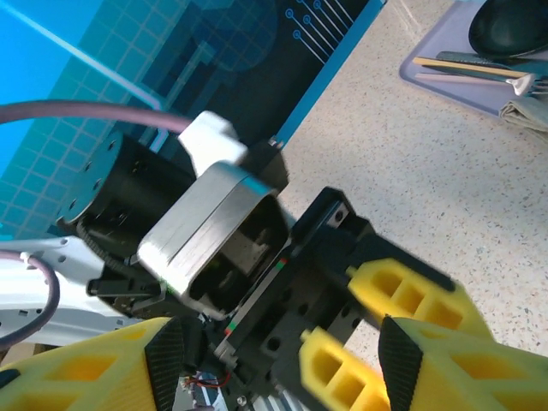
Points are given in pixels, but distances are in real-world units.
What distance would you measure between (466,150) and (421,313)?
376 millimetres

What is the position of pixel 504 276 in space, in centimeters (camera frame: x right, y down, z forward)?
(23.3, 6.8, 33.6)

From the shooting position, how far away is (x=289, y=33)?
709 mm

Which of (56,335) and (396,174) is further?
(396,174)

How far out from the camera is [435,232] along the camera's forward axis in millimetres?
407

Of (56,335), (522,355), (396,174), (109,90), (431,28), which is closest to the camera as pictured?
(522,355)

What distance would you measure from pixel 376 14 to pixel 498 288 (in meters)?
0.627

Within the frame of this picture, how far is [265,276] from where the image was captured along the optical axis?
0.150 metres

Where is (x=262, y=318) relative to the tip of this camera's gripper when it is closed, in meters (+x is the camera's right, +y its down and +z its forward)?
(-0.007, 0.011, 0.048)

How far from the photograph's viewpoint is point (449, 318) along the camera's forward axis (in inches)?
4.74

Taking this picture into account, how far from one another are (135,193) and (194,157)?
0.060m

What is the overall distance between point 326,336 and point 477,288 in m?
0.298

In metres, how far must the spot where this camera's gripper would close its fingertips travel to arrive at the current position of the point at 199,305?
0.029

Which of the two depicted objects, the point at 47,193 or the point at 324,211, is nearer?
the point at 324,211

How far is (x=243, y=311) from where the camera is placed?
0.144m

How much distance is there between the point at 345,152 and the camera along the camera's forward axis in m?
0.583

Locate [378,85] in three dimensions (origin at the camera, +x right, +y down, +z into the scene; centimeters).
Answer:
(18.5, -22.1, 59.6)

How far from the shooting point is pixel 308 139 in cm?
67.8

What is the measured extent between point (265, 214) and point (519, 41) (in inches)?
19.15

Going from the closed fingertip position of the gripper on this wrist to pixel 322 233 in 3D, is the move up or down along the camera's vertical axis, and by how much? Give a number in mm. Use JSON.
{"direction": "up", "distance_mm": 24}

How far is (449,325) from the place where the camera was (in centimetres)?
12.0

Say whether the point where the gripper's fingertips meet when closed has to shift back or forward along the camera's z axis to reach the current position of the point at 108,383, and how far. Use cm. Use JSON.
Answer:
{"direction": "back", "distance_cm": 3.5}

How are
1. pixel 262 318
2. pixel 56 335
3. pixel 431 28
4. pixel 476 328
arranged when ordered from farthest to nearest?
1. pixel 431 28
2. pixel 56 335
3. pixel 262 318
4. pixel 476 328

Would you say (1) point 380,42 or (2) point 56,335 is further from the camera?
(1) point 380,42

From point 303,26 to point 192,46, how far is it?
246mm

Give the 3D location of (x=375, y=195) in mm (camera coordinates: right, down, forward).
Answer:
(148, -20, 496)

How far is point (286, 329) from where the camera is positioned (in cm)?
13.3
